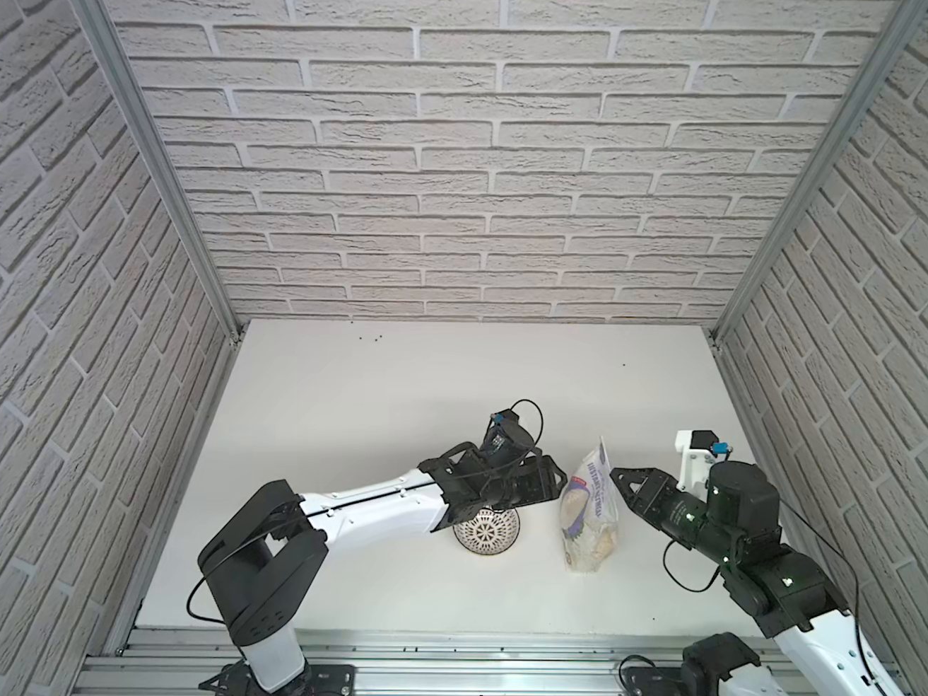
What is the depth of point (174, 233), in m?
1.02
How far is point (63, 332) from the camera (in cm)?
71.3
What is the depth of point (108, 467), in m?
0.82
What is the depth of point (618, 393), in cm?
116.2
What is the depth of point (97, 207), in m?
0.79
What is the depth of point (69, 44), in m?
0.73
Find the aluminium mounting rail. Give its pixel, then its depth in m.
(478, 693), 0.759 m
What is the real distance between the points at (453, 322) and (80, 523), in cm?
81.4
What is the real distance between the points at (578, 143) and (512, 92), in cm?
15.2
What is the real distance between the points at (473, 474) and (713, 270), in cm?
80.7
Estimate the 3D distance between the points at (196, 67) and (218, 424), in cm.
65.7
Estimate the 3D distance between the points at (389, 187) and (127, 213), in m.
0.45
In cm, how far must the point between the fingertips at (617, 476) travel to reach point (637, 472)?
5.1
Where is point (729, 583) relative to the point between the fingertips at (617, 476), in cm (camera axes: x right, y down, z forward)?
5.9, 8.0, -19.6
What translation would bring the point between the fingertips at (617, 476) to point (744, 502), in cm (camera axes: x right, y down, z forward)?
6.6, -1.2, -21.3
